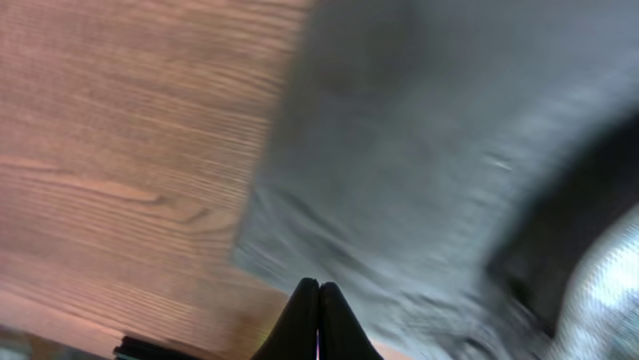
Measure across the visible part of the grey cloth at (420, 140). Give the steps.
Real size ≈ 16.7 cm
Edge pixels: (286, 92), (546, 186)
Size in pixels = √((546 − 286)² + (186 − 92)²) = 276 px
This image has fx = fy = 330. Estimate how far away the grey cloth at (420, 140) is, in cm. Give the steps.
Distance from the camera = focal length × real size ÷ size in pixels = 330 × 16.7 ÷ 276 = 20.0 cm
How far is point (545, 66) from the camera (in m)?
0.166
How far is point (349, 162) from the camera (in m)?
0.213
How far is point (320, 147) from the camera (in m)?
0.212
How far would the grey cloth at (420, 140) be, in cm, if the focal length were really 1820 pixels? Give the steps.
Distance from the camera = focal length × real size ÷ size in pixels = 1820 × 16.7 ÷ 276 = 110.1 cm
